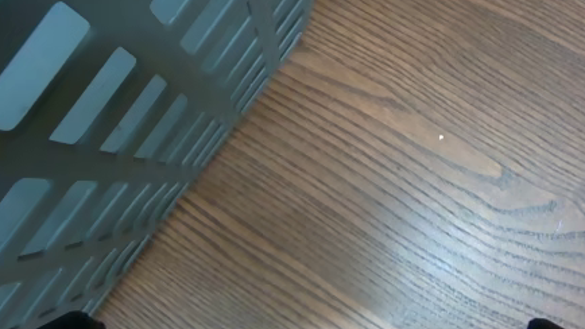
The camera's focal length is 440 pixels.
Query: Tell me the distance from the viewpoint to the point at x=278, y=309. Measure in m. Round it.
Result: 0.28 meters
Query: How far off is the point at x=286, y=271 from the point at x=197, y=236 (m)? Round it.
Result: 0.06 meters
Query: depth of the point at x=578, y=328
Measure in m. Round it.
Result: 0.26 meters
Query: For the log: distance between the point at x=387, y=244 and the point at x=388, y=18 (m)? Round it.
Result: 0.15 meters
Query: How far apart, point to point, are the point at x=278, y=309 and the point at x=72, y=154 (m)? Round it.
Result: 0.19 meters
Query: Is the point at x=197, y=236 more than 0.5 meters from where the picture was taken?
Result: no
